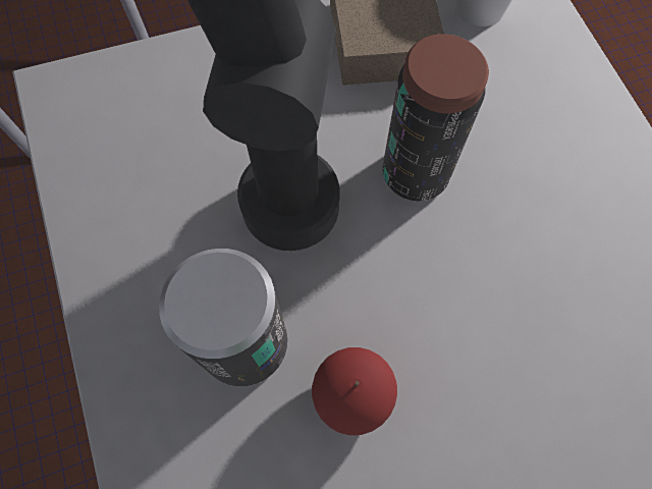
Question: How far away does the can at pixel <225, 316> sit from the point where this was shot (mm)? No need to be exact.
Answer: 330

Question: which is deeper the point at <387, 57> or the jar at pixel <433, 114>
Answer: point at <387, 57>

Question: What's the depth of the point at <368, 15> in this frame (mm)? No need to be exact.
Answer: 516

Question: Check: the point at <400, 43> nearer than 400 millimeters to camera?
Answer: No.

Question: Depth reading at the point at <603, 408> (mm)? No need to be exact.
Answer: 427

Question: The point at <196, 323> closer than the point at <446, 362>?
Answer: Yes.

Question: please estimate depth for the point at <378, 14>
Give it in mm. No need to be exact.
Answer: 516

